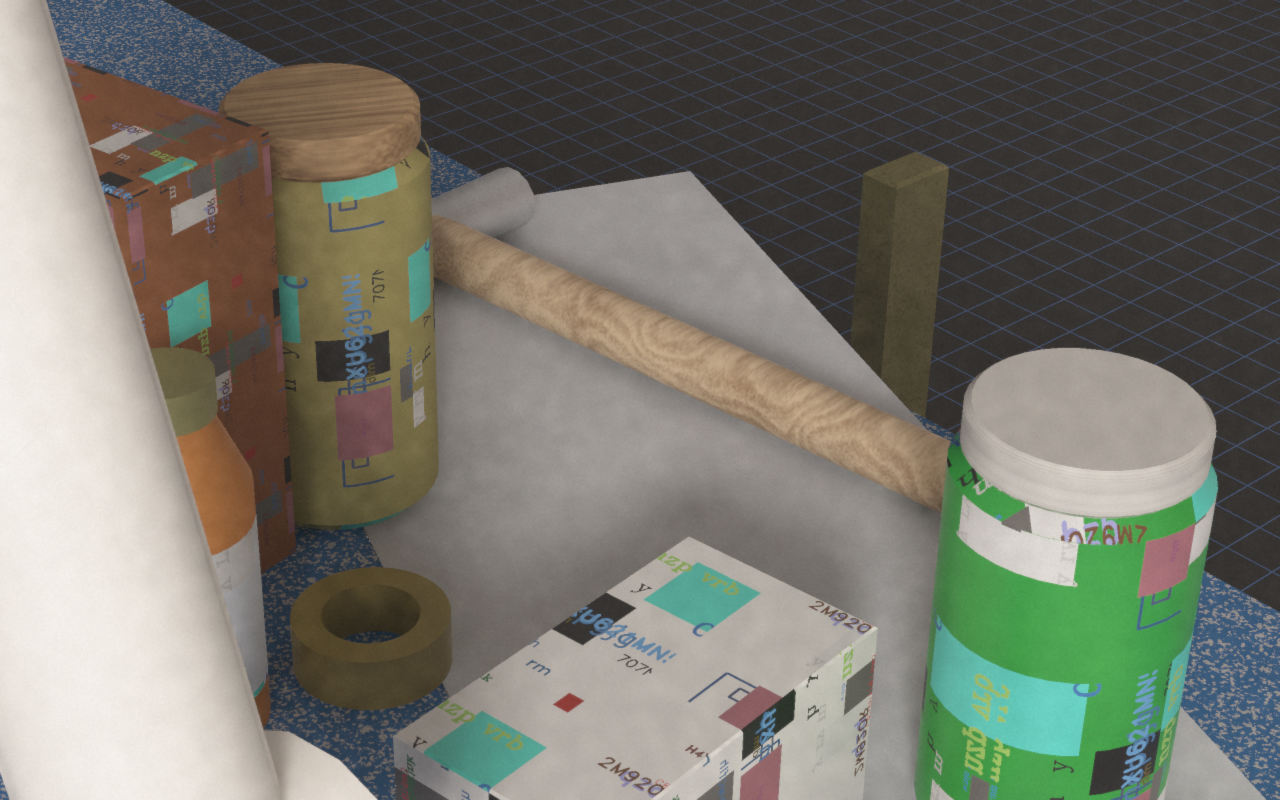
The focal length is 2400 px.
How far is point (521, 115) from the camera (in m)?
3.317
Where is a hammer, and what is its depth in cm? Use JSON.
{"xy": [672, 344], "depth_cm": 91.9}
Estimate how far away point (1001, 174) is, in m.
3.187
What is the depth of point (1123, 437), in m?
0.641
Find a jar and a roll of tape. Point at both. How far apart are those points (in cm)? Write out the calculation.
Jar: at (351, 286), depth ≈ 79.2 cm
Roll of tape: at (371, 664), depth ≈ 75.2 cm
Gap in the image plane ≈ 12.1 cm
Depth gap = 79.2 - 75.2 = 4.0 cm
Distance = √(gap in the image plane² + depth gap²) = √(12.1² + 4.0²) = 12.7 cm
